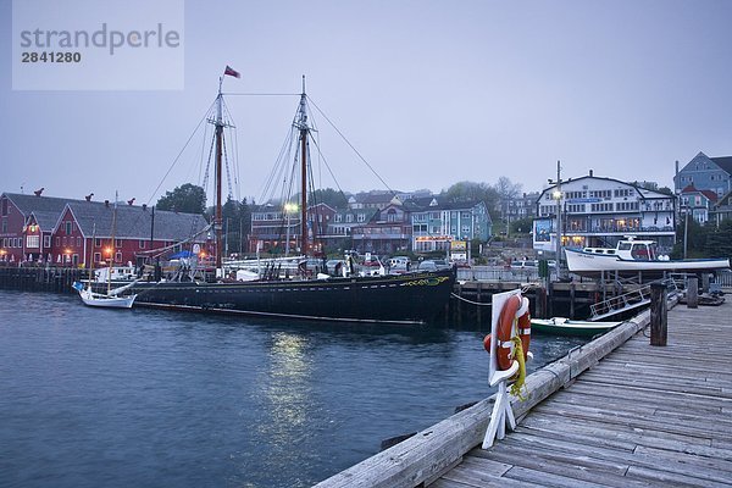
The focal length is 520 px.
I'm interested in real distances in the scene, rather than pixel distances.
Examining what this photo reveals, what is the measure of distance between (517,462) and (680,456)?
163 cm

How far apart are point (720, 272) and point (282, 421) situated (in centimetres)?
3194

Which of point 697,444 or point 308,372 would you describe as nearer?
point 697,444

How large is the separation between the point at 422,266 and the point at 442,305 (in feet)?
55.6

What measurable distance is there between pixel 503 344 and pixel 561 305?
27403 mm

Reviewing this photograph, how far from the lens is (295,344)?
23703 mm

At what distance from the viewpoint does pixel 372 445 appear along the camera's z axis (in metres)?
10.8

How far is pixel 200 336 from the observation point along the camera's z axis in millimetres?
26516

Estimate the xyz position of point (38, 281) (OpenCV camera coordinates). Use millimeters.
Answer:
(-41379, 4700, 65062)

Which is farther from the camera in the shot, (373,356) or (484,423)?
(373,356)

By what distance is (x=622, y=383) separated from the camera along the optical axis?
784 centimetres

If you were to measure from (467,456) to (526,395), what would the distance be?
157 centimetres

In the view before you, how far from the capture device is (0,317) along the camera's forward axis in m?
33.0

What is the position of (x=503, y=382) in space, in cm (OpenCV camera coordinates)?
(136, 137, 509)

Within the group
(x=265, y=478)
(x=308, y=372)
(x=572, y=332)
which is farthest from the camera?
(x=572, y=332)

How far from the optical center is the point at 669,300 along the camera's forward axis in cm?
2114

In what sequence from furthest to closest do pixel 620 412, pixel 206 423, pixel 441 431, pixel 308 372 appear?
pixel 308 372 → pixel 206 423 → pixel 620 412 → pixel 441 431

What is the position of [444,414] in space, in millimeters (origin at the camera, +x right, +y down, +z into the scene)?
(1975, 4272, 12930)

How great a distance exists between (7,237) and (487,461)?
94.3m

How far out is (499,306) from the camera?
4.98 meters

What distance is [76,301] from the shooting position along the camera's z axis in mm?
47219

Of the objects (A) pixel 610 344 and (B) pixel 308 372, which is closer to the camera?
(A) pixel 610 344

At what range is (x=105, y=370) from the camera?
712 inches
